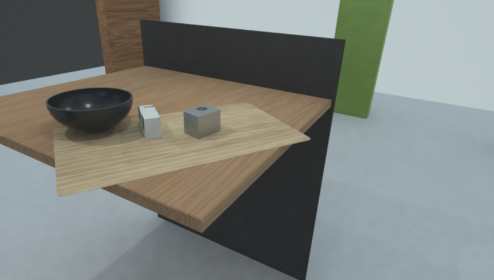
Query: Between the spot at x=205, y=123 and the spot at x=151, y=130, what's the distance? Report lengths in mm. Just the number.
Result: 134
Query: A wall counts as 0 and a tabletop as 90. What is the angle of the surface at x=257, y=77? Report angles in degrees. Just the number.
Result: 0
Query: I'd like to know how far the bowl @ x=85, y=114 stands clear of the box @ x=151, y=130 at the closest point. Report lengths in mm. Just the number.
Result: 15
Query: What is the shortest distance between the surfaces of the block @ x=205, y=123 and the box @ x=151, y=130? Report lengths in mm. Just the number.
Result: 59
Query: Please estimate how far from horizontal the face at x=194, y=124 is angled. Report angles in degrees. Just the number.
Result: 90
